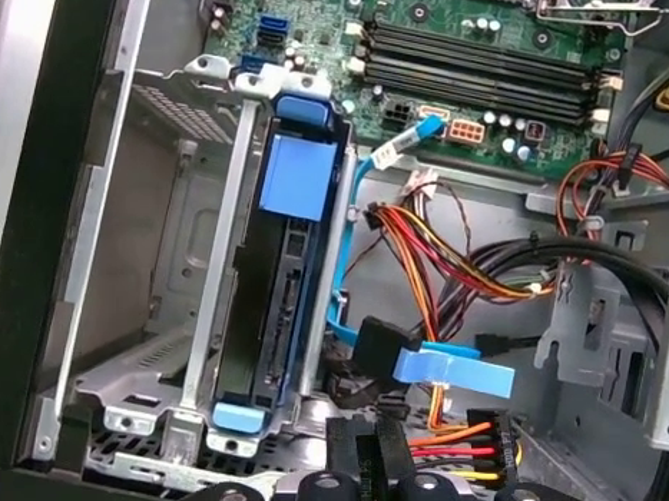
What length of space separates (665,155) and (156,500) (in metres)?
0.329

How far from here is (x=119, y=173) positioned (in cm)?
24.8

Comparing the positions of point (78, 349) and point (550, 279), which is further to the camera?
point (550, 279)

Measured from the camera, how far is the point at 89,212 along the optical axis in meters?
0.180

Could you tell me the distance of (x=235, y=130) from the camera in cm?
27.8

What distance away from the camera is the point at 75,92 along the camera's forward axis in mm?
173

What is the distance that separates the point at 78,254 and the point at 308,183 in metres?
0.077

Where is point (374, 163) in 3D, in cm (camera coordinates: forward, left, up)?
(28.1, -2.0, 4.3)

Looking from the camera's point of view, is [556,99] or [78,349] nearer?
[78,349]

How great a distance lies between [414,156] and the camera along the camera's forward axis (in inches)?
13.33

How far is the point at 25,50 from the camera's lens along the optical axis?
34.6 centimetres

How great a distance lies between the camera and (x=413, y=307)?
0.346 m

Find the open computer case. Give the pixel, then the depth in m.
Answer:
(47, 231), 0.174 m

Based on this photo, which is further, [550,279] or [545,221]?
[545,221]

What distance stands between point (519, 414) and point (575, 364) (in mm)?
71

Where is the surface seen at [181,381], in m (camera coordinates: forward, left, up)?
(0.236, 0.063, -0.054)

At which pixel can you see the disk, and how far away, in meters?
(284, 302), 0.196 meters

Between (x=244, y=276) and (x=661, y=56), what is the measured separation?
0.300 metres

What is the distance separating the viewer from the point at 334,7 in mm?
328
